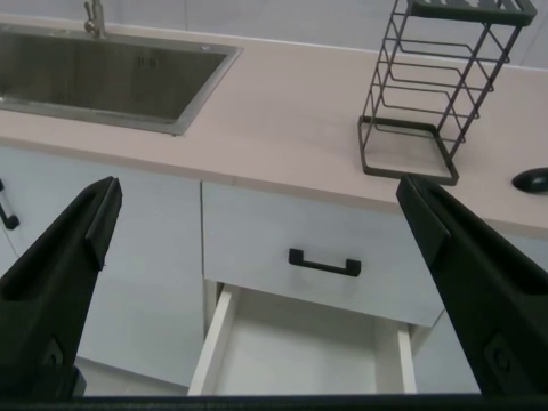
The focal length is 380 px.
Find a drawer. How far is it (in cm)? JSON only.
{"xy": [288, 346], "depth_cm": 73.8}
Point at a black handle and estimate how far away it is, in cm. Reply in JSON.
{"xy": [352, 270], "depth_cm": 52.7}
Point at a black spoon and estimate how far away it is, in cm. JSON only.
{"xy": [539, 180], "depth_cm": 46.7}
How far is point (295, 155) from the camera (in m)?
0.51
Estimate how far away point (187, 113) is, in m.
0.59
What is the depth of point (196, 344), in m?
0.77
